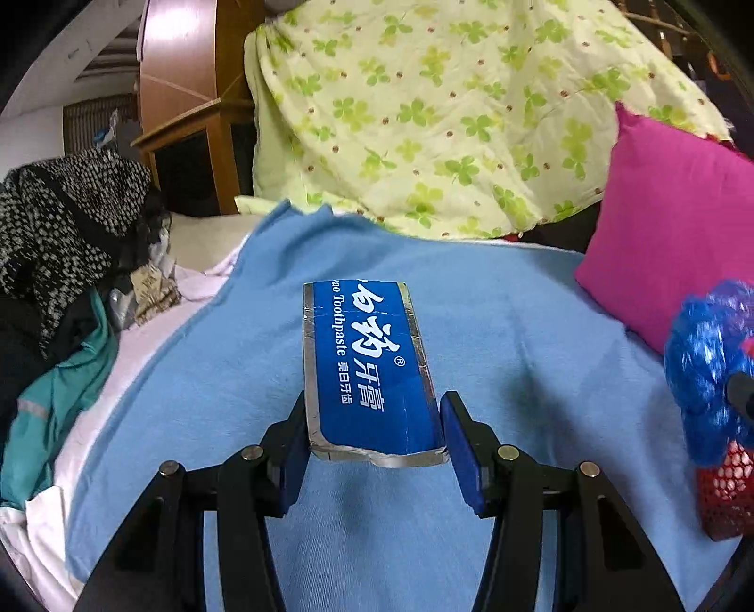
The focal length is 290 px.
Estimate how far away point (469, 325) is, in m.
0.37
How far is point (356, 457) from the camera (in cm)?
9.3
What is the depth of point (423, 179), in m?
0.73
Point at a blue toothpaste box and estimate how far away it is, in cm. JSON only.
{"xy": [367, 383], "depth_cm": 11.0}
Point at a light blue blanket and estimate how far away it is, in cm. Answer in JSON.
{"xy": [537, 364], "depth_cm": 30.0}
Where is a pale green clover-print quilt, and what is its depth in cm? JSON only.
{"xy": [459, 117], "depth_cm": 68.6}
